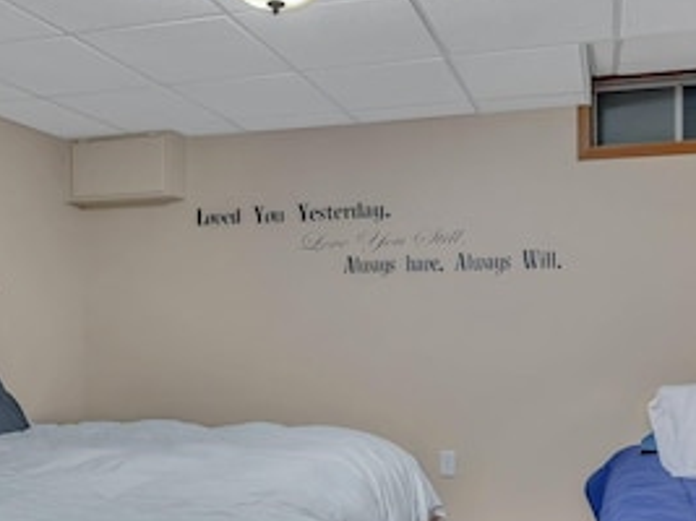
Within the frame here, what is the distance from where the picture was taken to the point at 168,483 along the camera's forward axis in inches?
82.7

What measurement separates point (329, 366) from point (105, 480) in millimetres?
1953

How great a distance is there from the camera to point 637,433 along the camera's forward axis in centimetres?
350

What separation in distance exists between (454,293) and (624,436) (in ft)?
3.55

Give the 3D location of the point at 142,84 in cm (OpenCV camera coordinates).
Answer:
(-91, -77, 343)

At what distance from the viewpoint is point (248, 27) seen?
2.81m

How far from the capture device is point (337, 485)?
2.23 metres

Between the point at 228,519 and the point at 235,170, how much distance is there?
2759 millimetres

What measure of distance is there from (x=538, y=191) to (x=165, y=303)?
219 cm

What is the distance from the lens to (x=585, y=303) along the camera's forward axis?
3.63m

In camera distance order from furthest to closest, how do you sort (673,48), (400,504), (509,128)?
(509,128)
(673,48)
(400,504)

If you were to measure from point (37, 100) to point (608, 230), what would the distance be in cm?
281

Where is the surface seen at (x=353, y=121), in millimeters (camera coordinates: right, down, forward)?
(33, -720, 3984)

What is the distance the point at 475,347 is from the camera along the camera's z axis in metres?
3.79

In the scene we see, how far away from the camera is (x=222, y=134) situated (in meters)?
4.26

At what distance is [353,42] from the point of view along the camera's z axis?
292 cm

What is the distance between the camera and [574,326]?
364 centimetres

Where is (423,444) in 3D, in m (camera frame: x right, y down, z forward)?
(0.40, 0.97, 3.83)

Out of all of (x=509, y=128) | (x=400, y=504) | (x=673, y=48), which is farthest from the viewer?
(x=509, y=128)

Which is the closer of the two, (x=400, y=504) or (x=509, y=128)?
(x=400, y=504)

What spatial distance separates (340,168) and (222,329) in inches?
44.3

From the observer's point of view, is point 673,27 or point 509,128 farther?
point 509,128

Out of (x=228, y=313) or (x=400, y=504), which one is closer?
(x=400, y=504)
